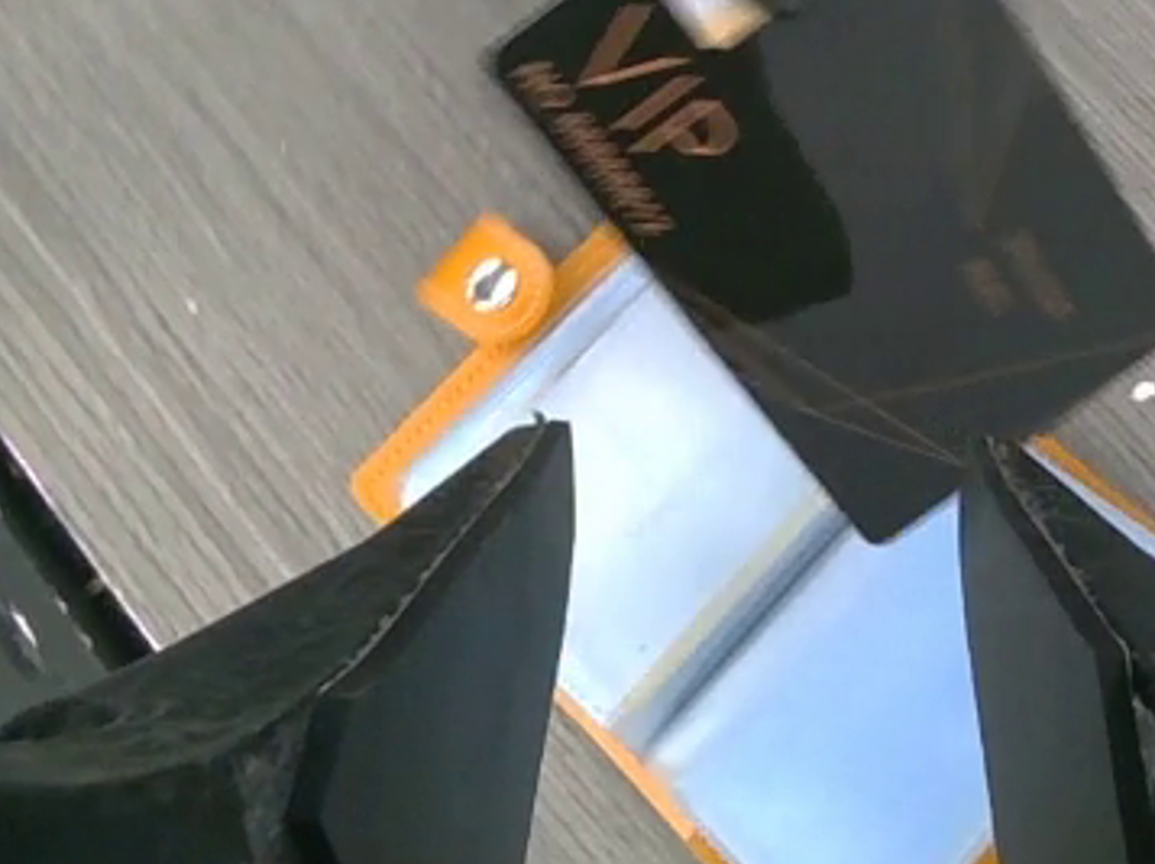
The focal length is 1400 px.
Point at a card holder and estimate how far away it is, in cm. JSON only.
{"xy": [768, 674], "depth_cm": 26.6}
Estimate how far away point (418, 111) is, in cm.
30.6
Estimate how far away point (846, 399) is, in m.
0.18
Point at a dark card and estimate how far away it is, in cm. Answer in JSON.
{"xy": [836, 156], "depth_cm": 16.7}
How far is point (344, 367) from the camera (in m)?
0.29
